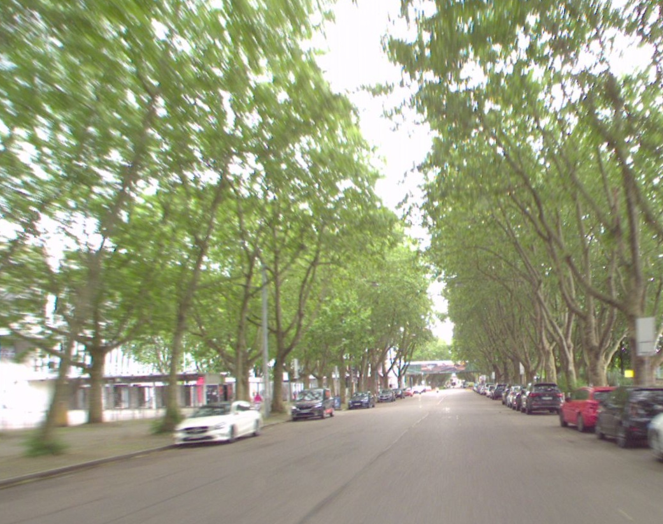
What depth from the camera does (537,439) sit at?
15.4m

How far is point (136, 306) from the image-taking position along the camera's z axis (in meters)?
36.7

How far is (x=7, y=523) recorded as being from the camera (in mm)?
8587

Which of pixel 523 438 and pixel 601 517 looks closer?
pixel 601 517

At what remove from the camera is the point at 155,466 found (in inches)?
588

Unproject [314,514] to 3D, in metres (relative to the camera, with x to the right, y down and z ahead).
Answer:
(-0.20, 2.99, 7.22)

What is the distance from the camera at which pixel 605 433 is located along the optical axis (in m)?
15.0

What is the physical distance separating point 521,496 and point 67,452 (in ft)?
49.5

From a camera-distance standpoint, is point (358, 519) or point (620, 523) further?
point (358, 519)

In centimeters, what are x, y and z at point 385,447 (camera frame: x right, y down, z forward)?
(141, 464, 1531)

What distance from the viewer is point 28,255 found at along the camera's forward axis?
4104 cm

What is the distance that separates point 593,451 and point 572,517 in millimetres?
6882

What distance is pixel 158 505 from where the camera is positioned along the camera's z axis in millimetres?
8937

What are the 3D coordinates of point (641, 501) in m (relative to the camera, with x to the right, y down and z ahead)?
(3.84, 2.89, 6.77)

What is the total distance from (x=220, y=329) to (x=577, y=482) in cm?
4219

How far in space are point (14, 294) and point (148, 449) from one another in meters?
22.6

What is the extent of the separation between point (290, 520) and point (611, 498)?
404 cm

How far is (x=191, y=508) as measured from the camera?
8455 mm

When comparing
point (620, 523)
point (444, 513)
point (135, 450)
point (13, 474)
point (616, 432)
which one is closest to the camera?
point (620, 523)

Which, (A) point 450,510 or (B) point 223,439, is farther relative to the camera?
(B) point 223,439

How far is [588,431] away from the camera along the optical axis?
17.6 meters

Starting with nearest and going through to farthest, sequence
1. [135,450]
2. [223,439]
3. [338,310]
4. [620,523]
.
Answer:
1. [620,523]
2. [135,450]
3. [223,439]
4. [338,310]

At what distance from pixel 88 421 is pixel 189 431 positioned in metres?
14.3
